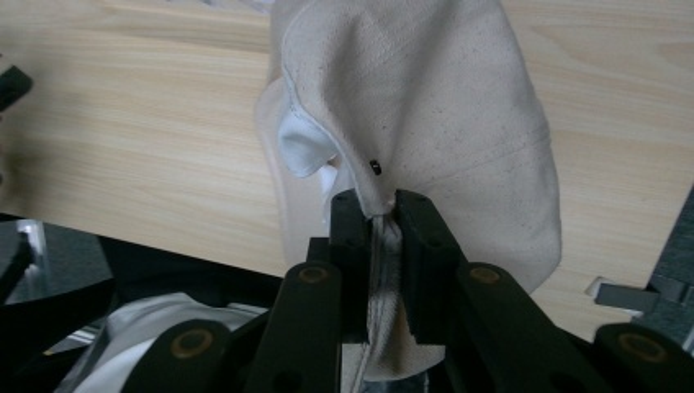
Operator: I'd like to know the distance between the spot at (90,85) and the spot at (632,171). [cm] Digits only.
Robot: 49.1
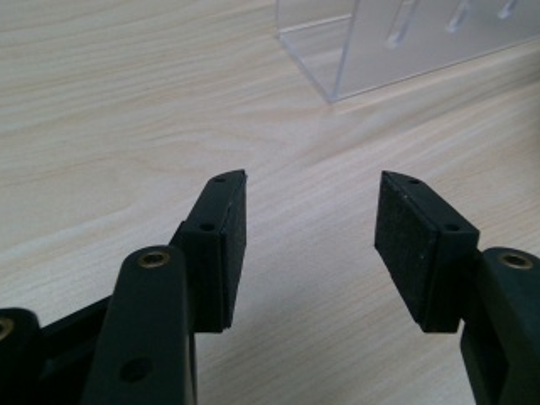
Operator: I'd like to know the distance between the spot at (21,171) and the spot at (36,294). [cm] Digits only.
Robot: 5.8
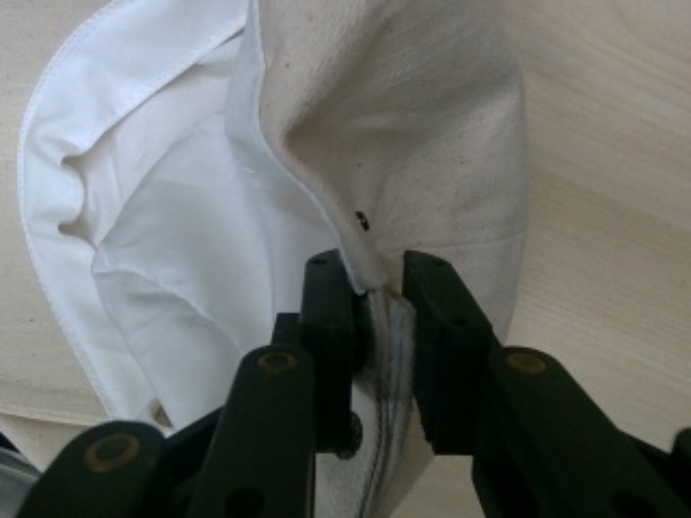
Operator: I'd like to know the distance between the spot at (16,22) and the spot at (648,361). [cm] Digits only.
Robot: 27.4
